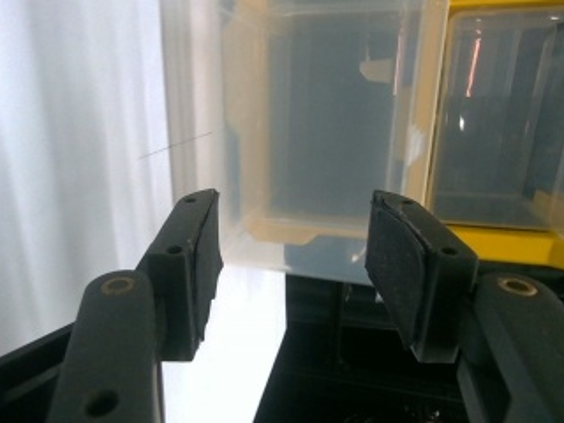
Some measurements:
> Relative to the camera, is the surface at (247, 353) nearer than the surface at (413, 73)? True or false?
false
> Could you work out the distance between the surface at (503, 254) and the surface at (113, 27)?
9 inches
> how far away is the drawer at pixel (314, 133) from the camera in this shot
9 inches
